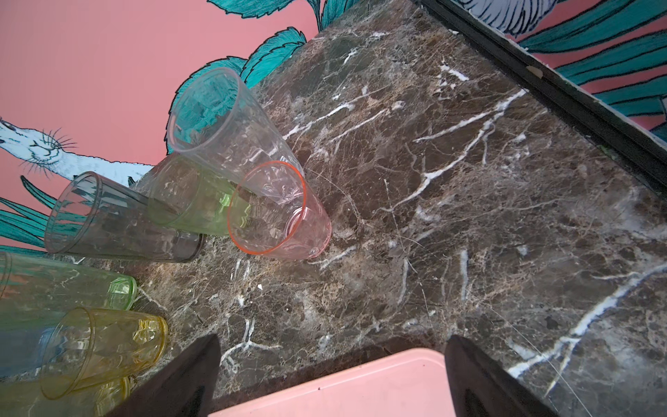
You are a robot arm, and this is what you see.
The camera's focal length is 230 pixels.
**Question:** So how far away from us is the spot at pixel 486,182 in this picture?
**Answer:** roughly 23.1 centimeters

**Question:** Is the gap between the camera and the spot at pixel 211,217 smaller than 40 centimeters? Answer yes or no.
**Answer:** yes

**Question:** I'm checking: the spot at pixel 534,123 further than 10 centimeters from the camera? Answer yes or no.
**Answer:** yes

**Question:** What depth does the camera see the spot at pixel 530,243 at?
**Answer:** roughly 20.4 centimeters

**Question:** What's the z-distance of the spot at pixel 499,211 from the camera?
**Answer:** roughly 22.0 centimeters

